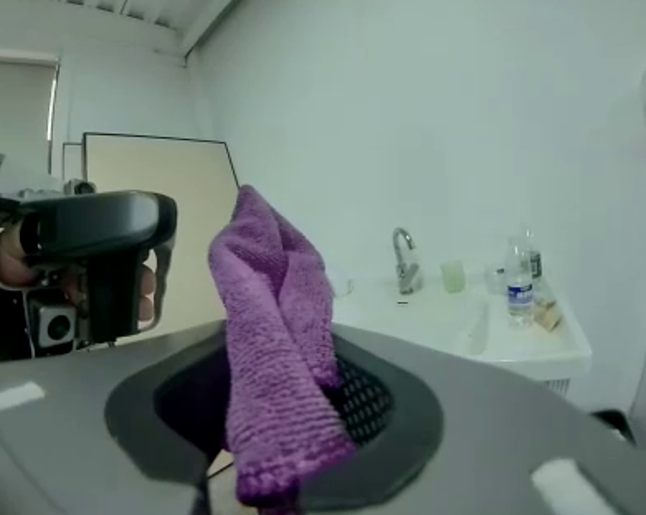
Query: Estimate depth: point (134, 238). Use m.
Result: 0.105 metres
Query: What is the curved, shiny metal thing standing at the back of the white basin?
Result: A faucet
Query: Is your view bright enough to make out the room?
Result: Yes, the room is brightly lit and easy to make out.
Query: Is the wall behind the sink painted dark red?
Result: No, it's a pale, whitish color.
